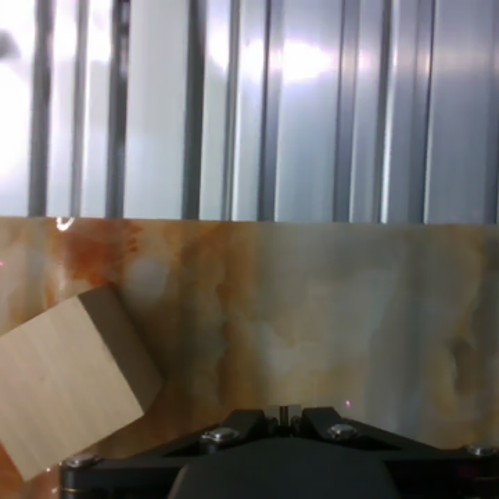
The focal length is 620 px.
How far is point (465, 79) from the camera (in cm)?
33.2
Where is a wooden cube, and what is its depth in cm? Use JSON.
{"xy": [63, 380], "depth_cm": 27.0}
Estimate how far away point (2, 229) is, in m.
0.329
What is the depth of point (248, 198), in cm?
33.2
